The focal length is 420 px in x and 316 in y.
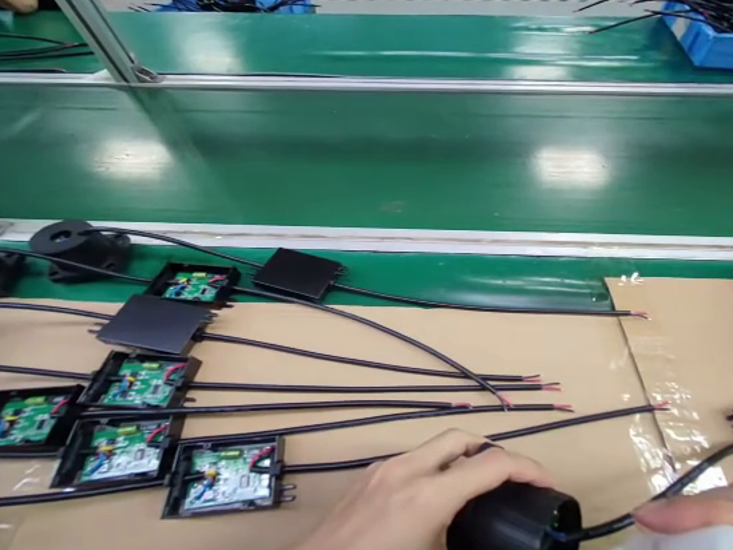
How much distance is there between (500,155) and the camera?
1.716 feet

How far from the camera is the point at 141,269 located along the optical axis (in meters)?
0.463

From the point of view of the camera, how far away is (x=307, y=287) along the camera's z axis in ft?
1.315

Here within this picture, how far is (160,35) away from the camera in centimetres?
375.9

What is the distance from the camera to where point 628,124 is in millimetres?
549

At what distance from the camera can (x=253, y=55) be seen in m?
3.607

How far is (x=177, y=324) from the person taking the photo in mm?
376

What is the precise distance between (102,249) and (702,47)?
0.964 metres

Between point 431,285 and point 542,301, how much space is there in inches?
4.15

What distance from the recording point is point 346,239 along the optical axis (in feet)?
1.470

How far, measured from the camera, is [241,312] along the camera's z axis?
0.405m

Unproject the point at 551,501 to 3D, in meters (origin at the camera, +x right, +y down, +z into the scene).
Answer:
(0.089, 0.142, 0.205)

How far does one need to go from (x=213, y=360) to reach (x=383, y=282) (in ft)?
0.550

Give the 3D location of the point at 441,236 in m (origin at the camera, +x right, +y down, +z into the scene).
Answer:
(0.083, -0.055, 0.445)

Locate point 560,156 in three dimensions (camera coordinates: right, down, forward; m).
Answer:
(0.259, -0.210, 0.523)

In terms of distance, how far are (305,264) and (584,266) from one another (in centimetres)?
27.5
